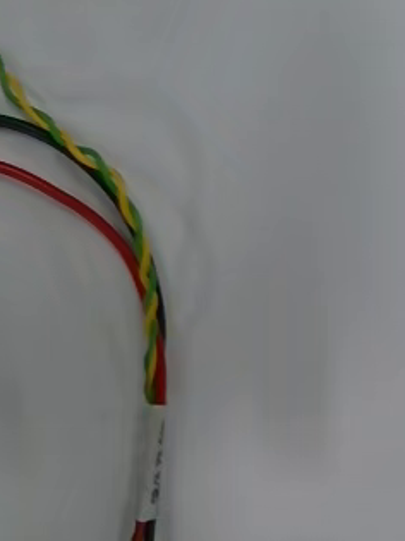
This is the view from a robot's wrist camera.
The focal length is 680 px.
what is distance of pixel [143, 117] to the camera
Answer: 11.2cm
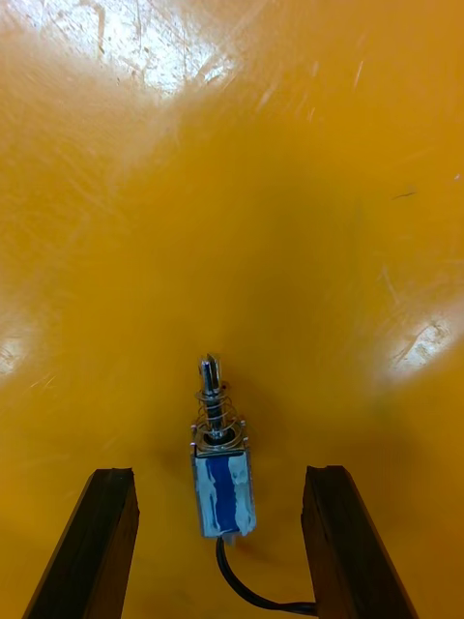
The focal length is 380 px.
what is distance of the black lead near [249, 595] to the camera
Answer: 13.0cm
